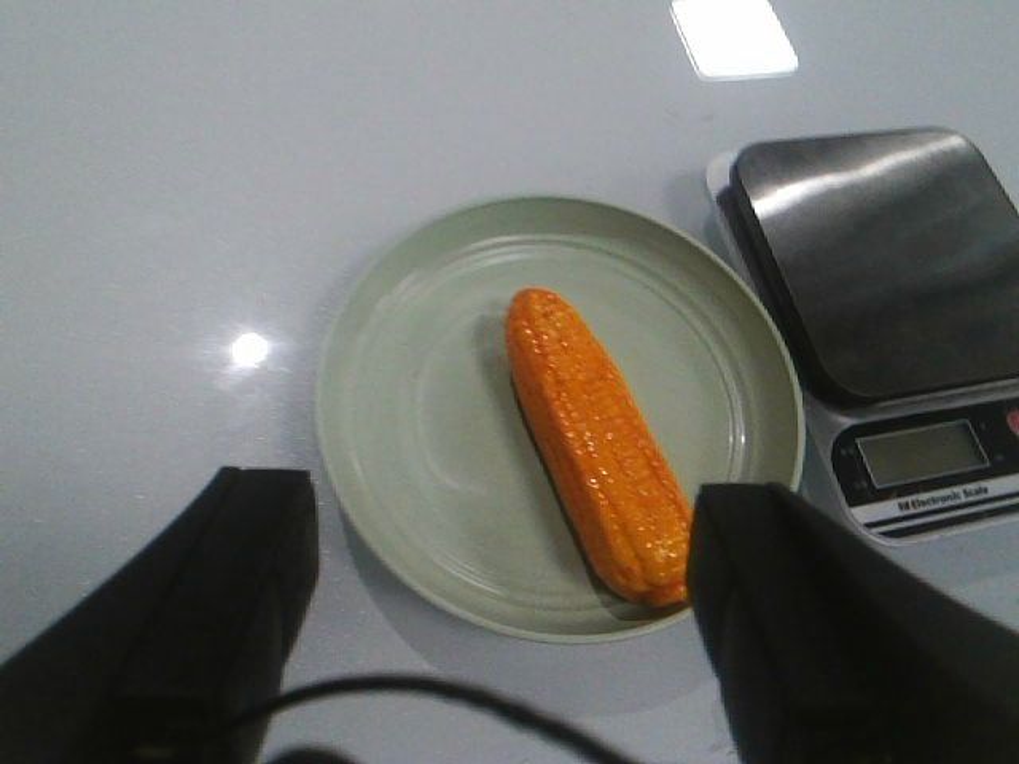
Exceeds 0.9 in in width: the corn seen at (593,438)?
yep
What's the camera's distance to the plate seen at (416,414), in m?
0.322 m
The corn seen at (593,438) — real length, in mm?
133 mm
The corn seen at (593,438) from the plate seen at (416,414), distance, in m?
0.077 m
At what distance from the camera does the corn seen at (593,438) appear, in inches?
11.3 in
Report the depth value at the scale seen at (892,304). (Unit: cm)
34.3 cm
